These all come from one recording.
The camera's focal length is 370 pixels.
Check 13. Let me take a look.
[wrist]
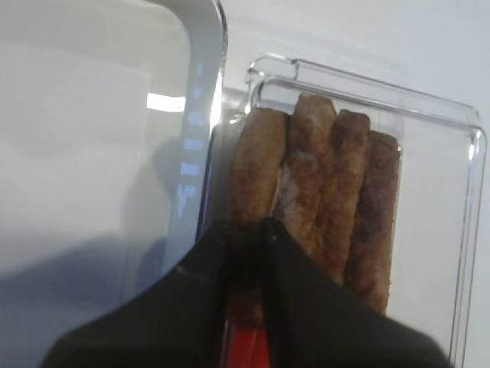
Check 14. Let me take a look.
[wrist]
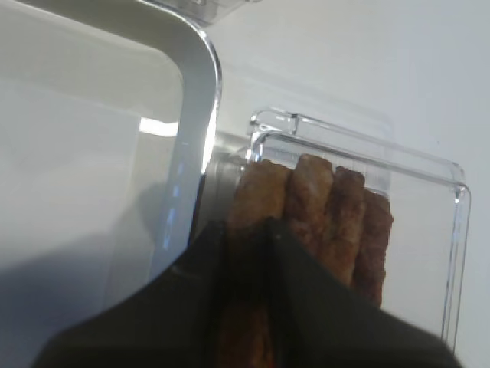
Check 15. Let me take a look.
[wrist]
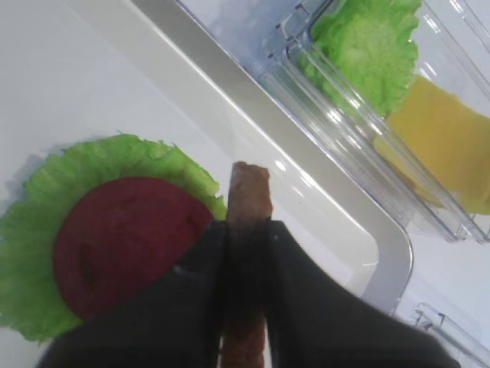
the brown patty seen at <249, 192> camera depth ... 130 millimeters
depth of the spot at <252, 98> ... 251 millimeters
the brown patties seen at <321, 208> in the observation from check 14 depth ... 129 millimeters
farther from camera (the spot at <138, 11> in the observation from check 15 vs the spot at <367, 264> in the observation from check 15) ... the spot at <367, 264> in the observation from check 15
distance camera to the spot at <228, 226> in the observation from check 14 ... 115 millimeters
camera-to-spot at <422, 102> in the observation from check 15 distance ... 301 millimeters
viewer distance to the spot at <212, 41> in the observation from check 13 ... 176 millimeters
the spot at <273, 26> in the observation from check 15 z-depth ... 283 millimeters
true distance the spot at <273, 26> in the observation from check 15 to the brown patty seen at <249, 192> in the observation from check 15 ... 193 millimeters
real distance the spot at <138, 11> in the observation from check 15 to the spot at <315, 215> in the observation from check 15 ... 184 millimeters
